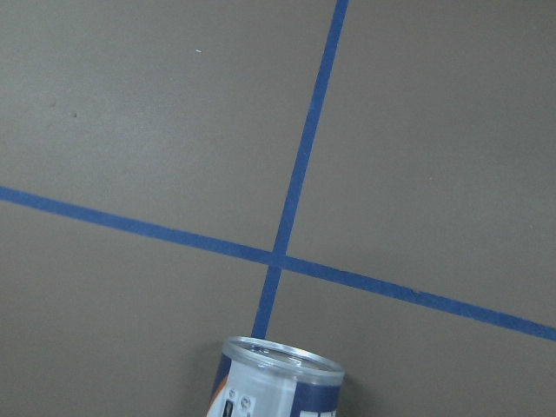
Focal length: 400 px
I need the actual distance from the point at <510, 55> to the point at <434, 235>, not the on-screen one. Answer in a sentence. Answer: The 3D distance between the point at <510, 55> and the point at <434, 235> comes to 16.7 centimeters.
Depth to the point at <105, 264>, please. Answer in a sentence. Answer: The point at <105, 264> lies at roughly 29.6 centimeters from the camera.
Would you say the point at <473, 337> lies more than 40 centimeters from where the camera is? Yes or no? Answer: No.
